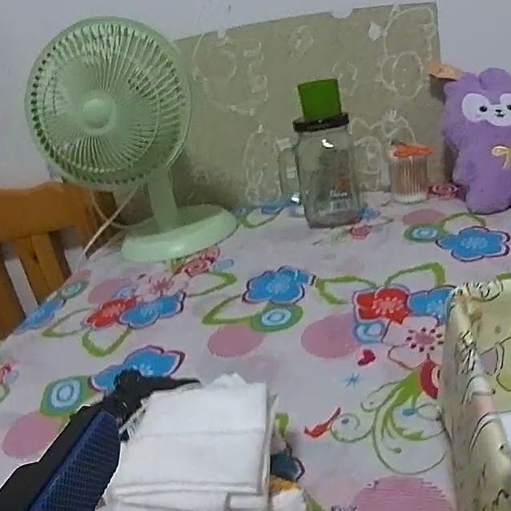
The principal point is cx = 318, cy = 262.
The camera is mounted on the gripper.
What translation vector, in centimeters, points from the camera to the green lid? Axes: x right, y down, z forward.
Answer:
(0.3, -21.9, 58.0)
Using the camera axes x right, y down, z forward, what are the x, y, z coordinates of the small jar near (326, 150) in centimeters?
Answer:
(1.4, -15.3, 59.8)
